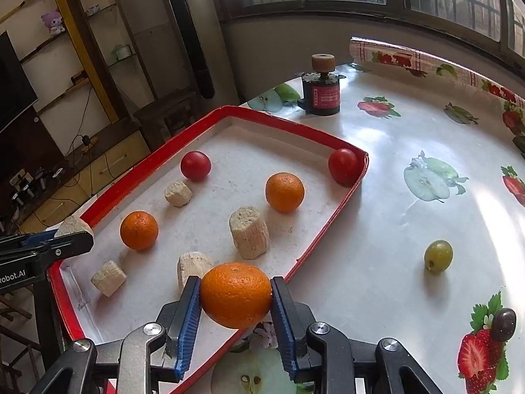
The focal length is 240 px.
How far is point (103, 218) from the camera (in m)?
0.25
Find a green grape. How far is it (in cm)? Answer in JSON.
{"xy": [438, 256], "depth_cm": 13.5}
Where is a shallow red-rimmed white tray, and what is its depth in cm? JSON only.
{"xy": [248, 145], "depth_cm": 28.6}
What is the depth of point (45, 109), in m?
1.31
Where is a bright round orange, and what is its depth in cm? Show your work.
Pixel: (139, 227)
Edges: (139, 211), (139, 250)
Span in pixels = 250 - 211 = 39 px
True span: about 3.5 cm
Depth = focal length * true span / span in pixels = 240 * 3.5 / 39 = 21.5 cm
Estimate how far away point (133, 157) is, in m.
1.61
